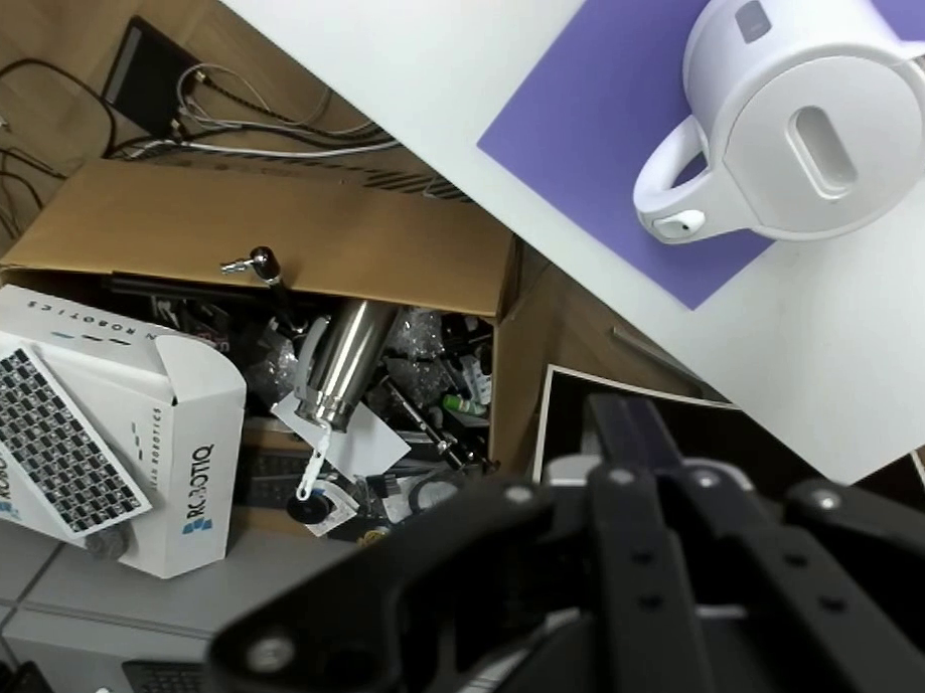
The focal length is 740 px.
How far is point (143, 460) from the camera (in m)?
1.118
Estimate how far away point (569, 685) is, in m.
0.083
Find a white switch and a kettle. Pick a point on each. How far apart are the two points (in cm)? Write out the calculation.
White switch: pixel (674, 227), depth ~ 47.2 cm
Kettle: pixel (822, 99), depth ~ 40.2 cm
Offset across the image ~ 8.5 cm
Depth offset = 47.2 - 40.2 = 7.0 cm
Total distance = sqrt(offset across the image**2 + depth offset**2) = sqrt(8.5**2 + 7.0**2) = 11.0 cm
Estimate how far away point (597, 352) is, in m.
1.619
